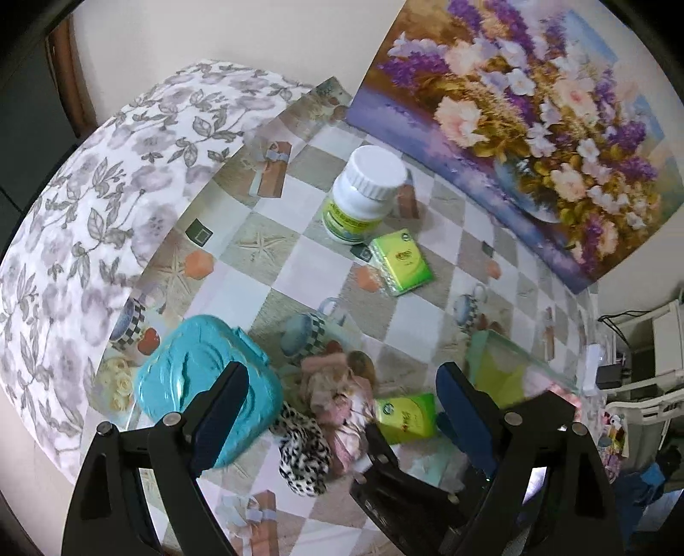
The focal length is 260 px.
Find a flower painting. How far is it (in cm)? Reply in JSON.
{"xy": [511, 99], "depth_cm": 22.4}
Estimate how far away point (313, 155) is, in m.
0.31
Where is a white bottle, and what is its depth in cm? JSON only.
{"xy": [364, 192], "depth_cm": 20.0}
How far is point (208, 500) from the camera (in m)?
0.17
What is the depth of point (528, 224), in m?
0.36
